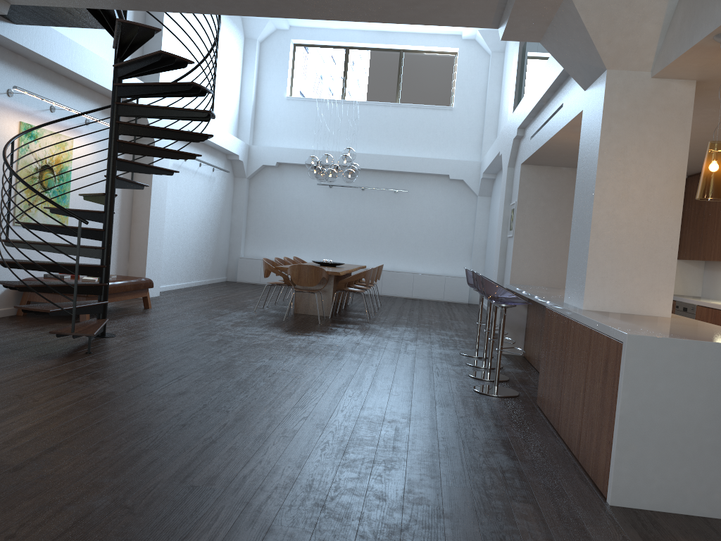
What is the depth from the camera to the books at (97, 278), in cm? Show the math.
Edges: (84, 278), (115, 277)
Real span across the line of sight: about 40.1 cm
Span in pixels = sqrt((115 - 84)^2 + (278 - 277)^2) = 31 px
Focal length: about 620 px
Depth = focal length * real span / span in pixels = 620 * 40.1 / 31 = 802.0 cm
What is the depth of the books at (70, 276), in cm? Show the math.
Edges: (58, 275), (86, 276)
Real span across the line of sight: about 36.2 cm
Span in pixels = sqrt((86 - 58)^2 + (276 - 275)^2) = 28 px
Depth = focal length * real span / span in pixels = 620 * 36.2 / 28 = 801.6 cm
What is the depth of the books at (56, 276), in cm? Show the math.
Edges: (43, 274), (73, 277)
Real span across the line of sight: about 37.1 cm
Span in pixels = sqrt((73 - 43)^2 + (277 - 274)^2) = 30 px
Depth = focal length * real span / span in pixels = 620 * 37.1 / 30 = 766.7 cm
